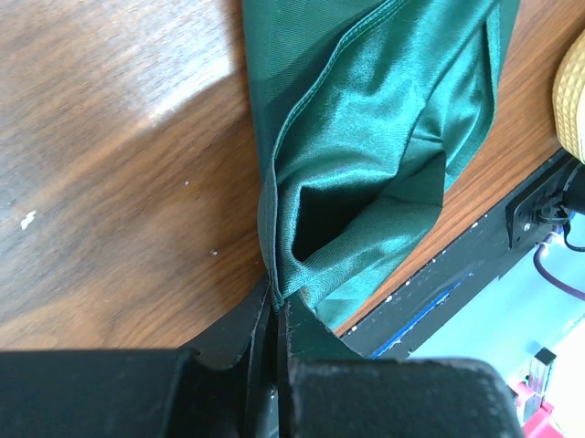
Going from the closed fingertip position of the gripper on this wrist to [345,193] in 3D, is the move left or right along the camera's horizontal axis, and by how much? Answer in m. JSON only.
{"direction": "right", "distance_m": 0.032}

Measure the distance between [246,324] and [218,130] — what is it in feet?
0.365

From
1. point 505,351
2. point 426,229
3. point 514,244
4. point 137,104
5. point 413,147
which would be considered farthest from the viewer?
point 505,351

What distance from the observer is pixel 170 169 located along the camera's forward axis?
16.8 cm

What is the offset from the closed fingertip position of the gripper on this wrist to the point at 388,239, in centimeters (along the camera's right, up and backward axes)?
(5.4, 1.6, -3.1)

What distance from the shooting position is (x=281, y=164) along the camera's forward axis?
0.171 meters

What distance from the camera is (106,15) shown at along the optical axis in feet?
0.428

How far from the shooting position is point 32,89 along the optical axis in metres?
0.129

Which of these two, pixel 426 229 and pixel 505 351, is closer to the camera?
pixel 426 229

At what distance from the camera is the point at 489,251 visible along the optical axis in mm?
385

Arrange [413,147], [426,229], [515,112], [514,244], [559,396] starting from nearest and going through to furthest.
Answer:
1. [426,229]
2. [413,147]
3. [515,112]
4. [514,244]
5. [559,396]

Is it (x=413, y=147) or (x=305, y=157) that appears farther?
(x=413, y=147)

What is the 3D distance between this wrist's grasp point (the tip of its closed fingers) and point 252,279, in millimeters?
83

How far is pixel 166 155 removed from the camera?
0.165 metres

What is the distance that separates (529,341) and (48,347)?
723 mm

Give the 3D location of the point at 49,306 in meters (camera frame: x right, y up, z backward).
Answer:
(-0.119, -0.040, -0.168)

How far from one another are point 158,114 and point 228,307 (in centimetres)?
12.6

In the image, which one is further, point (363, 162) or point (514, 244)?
point (514, 244)

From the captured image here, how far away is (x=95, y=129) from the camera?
0.475ft

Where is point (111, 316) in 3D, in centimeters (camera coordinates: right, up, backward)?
(-9.9, -5.0, -18.7)

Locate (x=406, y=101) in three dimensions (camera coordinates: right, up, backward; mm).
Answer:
(61, 69, -202)

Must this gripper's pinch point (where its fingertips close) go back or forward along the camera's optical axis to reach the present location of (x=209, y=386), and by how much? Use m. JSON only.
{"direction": "back", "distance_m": 0.105}

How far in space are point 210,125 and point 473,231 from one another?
283 millimetres

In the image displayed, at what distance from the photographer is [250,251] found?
217mm

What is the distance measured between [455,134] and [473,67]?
44mm

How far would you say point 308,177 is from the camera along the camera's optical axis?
166mm

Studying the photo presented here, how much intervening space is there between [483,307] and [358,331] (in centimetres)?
21.6
